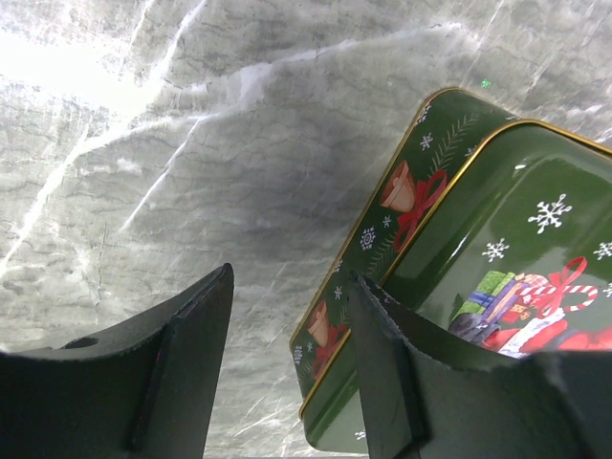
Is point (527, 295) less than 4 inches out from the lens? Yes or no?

no

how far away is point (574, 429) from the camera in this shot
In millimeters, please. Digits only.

32

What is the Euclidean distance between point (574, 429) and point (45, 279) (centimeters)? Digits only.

18.8

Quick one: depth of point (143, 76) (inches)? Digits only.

5.0

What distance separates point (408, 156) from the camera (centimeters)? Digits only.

15.3

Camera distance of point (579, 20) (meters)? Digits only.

0.149

